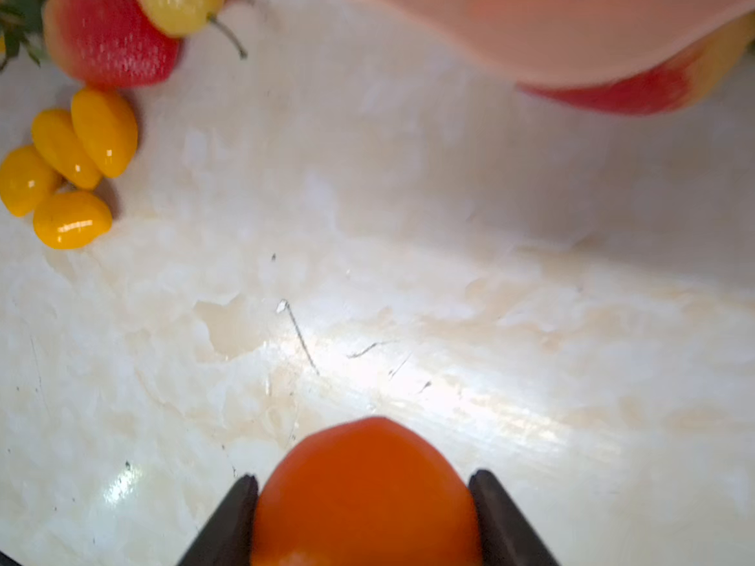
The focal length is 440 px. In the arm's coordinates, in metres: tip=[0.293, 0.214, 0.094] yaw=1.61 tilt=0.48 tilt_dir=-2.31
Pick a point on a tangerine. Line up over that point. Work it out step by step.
Tangerine: pixel (367, 537)
Where the gripper would land: (370, 502)
Offset right in the picture: about 0.007 m
Offset up in the picture: about 0.010 m, after correcting for the viewing angle (in raw pixels, the point is below the landing spot)
Picture right, in the arm's axes = (cos(yaw), sin(yaw)) = (cos(1.61), sin(1.61)) = (-0.039, 0.999)
Picture up, in the arm's axes = (-sin(yaw), cos(yaw)) = (-0.999, -0.039)
Move = offset right * picture right + offset up * picture up = 0.007 * (-0.039, 0.999) + 0.010 * (-0.999, -0.039) = (-0.010, 0.007) m
Goal = tip + move = (0.293, 0.214) + (-0.010, 0.007) = (0.283, 0.221) m
Distance to move = sqrt((-0.010)^2 + 0.007^2) = 0.012 m
Already lined up (within 0.02 m)? 0.012 < 0.02, so yes
